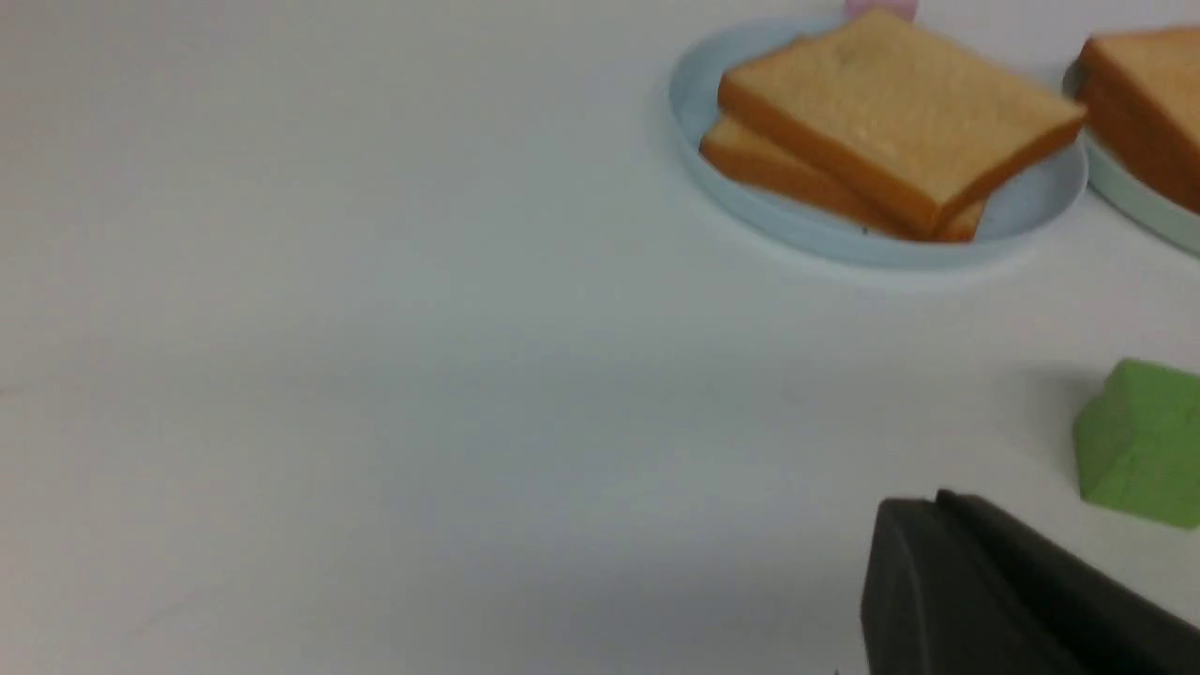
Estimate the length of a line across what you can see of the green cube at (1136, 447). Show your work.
Real span ~ 4.8 cm
Opposite edges: (1136, 360), (1136, 516)
Span in pixels = 516 - 360 = 156 px
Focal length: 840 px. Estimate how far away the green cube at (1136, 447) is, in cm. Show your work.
Distance = focal length * real span / span in pixels = 840 * 4.8 / 156 = 25.8 cm
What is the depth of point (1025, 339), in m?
0.31
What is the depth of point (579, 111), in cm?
39.0
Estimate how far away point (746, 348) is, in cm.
29.6
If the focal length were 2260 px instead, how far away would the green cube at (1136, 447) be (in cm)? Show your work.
Distance = focal length * real span / span in pixels = 2260 * 4.8 / 156 = 69.5 cm
